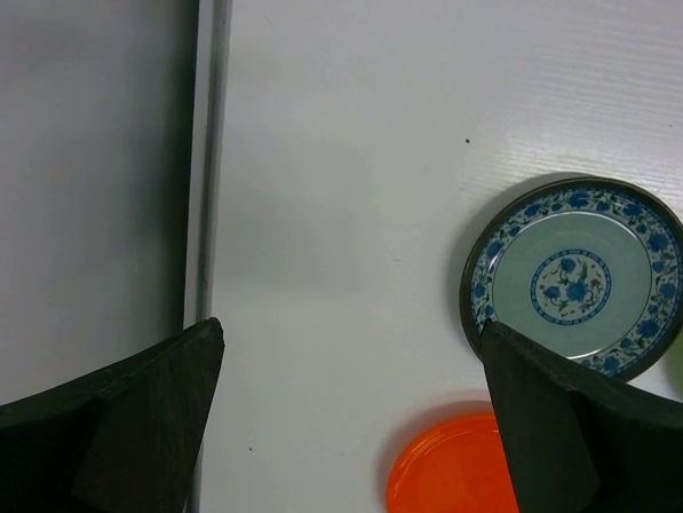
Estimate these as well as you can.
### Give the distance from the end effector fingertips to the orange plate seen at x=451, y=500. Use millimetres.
approx. 268 millimetres

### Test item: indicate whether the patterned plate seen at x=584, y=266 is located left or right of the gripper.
right

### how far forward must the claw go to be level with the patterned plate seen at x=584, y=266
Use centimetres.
approx. 11.3 centimetres

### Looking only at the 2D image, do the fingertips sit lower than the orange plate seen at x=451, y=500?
no

